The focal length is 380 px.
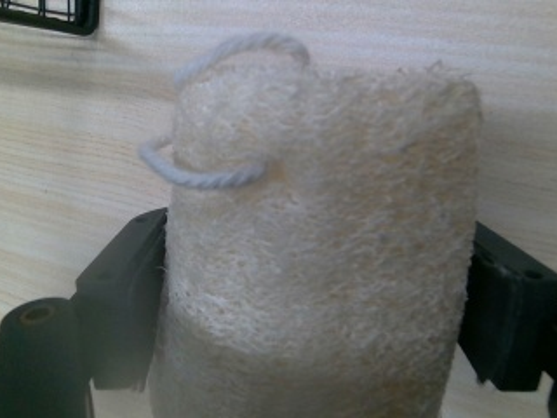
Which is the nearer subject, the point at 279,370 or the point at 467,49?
the point at 279,370

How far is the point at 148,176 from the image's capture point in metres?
0.134

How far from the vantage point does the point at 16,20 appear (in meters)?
0.098

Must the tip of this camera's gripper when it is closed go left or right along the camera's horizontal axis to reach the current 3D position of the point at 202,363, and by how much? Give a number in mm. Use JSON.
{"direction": "left", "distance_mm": 18}

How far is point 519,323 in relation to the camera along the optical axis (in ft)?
0.228

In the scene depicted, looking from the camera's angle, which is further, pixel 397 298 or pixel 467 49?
pixel 467 49

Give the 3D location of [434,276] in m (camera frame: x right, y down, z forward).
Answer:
(0.027, 0.011, 0.066)

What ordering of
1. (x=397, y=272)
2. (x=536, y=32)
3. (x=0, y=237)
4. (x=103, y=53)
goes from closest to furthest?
(x=397, y=272)
(x=536, y=32)
(x=103, y=53)
(x=0, y=237)

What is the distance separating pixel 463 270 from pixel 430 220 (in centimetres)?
1.4

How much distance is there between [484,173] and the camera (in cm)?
11.0

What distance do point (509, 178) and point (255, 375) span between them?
0.296ft

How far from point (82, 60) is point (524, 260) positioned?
0.141 meters

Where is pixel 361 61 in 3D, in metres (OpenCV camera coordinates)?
(0.024, -0.042, 0.109)

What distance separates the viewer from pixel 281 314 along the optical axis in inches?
2.50

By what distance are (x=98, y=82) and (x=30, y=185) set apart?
2.12 inches

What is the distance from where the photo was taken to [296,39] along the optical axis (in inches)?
4.36

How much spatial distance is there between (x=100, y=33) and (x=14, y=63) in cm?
3.9

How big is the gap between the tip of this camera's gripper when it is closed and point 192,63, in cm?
6.2

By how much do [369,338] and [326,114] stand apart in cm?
3.8

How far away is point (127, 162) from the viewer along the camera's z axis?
5.28 inches

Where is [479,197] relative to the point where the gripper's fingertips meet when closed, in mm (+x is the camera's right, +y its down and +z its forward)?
(54, -10, 0)

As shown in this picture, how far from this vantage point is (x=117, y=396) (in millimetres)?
167

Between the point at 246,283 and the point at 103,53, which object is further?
the point at 103,53

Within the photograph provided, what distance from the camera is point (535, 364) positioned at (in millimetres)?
72

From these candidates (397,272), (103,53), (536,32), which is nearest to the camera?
(397,272)

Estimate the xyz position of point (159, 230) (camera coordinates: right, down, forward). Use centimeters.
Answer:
(-2.8, 0.5, 8.7)

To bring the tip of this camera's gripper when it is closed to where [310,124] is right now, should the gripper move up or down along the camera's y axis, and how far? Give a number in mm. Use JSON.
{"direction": "up", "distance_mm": 19}
